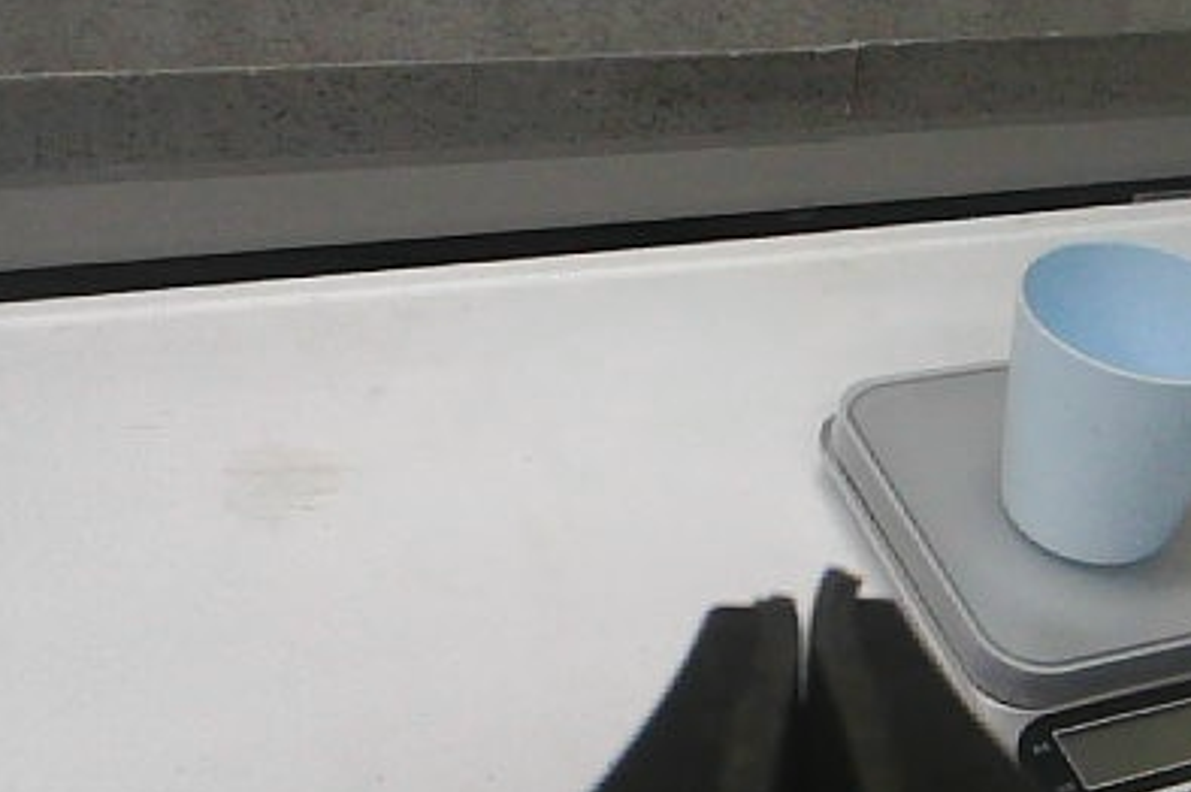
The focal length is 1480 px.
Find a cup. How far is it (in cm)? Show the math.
Position in the image: (1138, 346)
Edge pixels: (1093, 564), (1156, 249)
Apparent span = sqrt((1156 - 1093)**2 + (564 - 249)**2) = 321 px
True span ~ 10.1 cm
Distance from the camera = focal length * true span / apparent span = 1480 * 10.1 / 321 = 46.6 cm
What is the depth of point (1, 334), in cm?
56.8
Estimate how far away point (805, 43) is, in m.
0.63
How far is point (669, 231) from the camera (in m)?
0.68
